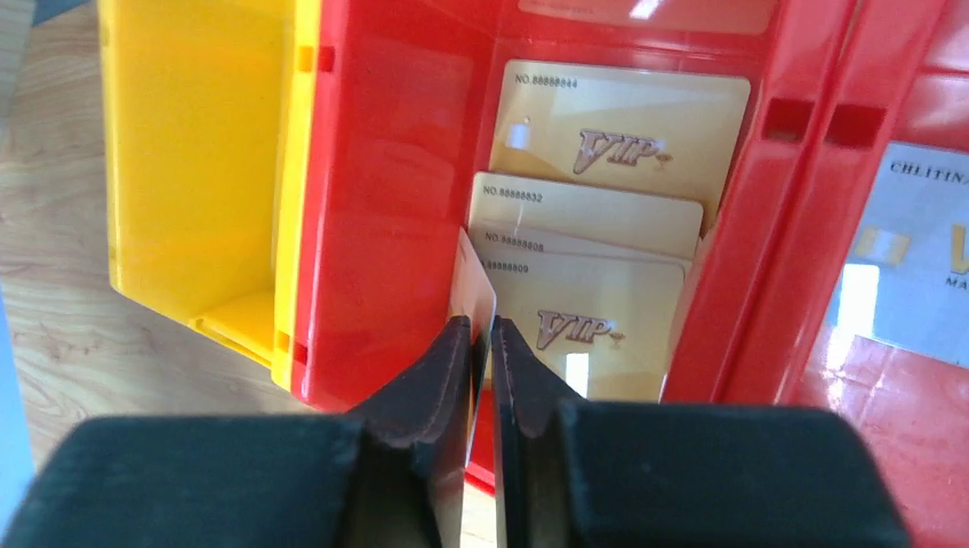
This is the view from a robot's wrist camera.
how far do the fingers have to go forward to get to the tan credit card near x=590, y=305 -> ~24 millimeters
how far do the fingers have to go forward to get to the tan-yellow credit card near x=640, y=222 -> ~40 millimeters
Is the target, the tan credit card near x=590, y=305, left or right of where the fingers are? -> right
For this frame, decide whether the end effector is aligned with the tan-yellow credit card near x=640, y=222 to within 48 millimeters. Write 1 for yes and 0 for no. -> 0
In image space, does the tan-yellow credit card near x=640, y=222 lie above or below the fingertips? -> above
